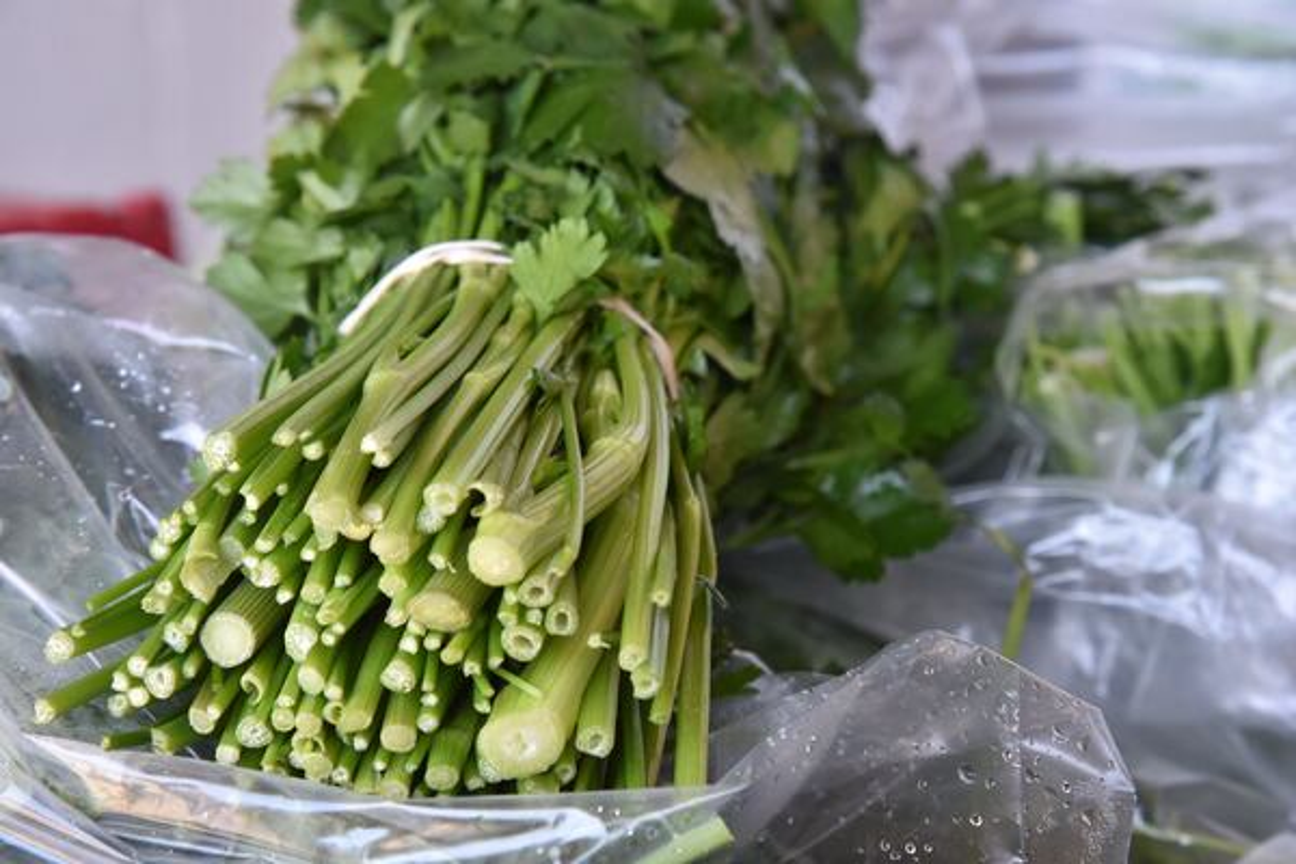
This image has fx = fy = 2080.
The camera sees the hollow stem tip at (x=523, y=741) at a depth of 47.9 centimetres.
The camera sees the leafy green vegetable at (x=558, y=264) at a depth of 56.2 centimetres.
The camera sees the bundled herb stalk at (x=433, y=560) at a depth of 48.6 centimetres.
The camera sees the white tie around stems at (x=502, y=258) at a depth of 59.0 centimetres.
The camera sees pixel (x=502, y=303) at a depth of 57.6 centimetres.
